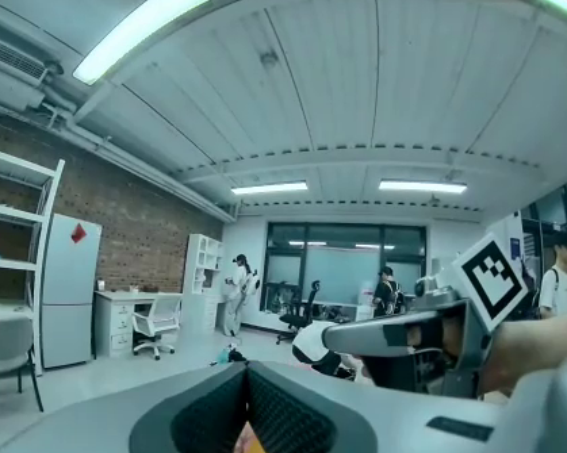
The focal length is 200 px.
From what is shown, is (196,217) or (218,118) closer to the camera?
(218,118)

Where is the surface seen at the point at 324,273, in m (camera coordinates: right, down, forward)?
(0.913, 1.020, 4.439)

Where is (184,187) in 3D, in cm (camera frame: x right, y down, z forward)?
(-161.9, -70.7, 318.9)

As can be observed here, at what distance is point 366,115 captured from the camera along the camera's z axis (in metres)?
2.110

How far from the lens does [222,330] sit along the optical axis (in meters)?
3.553

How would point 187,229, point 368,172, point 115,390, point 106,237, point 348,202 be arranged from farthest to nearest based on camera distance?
point 348,202
point 187,229
point 368,172
point 106,237
point 115,390

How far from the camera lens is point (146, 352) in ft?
6.212

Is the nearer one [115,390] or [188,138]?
[115,390]

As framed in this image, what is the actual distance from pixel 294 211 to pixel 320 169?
158.0 centimetres

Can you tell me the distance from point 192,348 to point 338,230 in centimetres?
381.7

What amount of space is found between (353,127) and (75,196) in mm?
3376

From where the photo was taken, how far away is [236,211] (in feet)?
15.912

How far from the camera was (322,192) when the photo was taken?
4108 millimetres

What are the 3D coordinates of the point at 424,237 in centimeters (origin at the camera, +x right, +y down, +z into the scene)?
(311.7, 13.3, 423.6)

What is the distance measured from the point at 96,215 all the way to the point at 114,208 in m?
0.293

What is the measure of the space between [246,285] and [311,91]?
3.032 m

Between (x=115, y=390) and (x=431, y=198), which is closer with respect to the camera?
(x=115, y=390)

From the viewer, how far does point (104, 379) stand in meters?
1.079

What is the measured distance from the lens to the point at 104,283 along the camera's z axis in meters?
2.002

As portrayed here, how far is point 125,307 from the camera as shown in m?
1.810

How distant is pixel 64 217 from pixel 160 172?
1.597m

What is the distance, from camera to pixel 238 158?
3025mm

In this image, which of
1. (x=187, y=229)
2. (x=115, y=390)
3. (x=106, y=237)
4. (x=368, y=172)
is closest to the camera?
(x=115, y=390)
